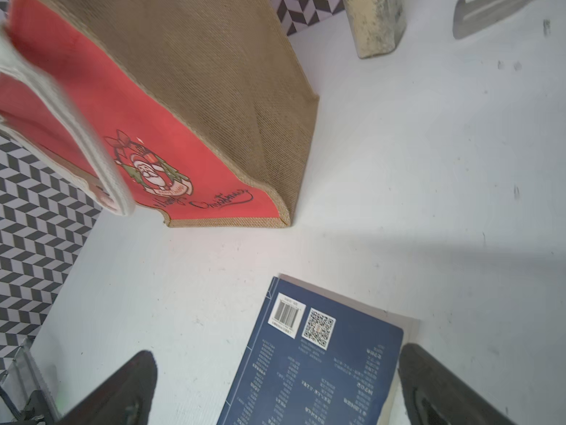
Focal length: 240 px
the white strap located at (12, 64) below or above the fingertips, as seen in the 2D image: above
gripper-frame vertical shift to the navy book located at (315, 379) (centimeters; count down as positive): +10.6
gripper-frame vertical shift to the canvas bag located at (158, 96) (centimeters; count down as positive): -8.4
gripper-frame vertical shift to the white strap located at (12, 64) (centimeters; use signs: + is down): -9.9
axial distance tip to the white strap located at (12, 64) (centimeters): 9.2
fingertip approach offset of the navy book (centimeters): 5.9
